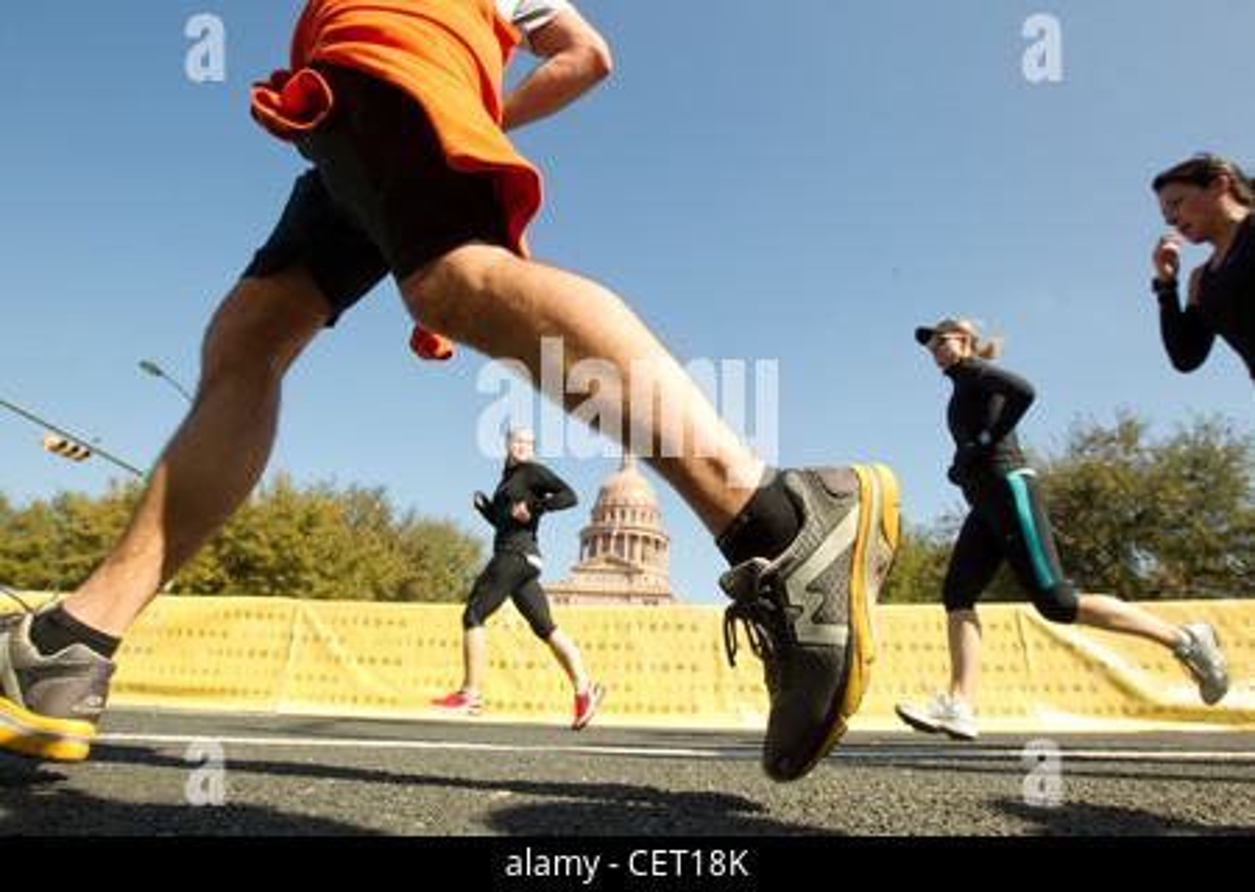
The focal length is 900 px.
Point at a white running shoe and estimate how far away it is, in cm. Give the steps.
Position in the image: (1203, 662)
Opposite edges: (1189, 623), (1217, 701)
Span in pixels = √((1217 - 1189)² + (701 - 623)²) = 83 px
Real span ≈ 20.0 cm
Distance = focal length · real span / span in pixels = 900 · 20.0 / 83 = 216.9 cm
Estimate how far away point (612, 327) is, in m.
1.063
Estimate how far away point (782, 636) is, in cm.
106.4
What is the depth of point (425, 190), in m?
1.127
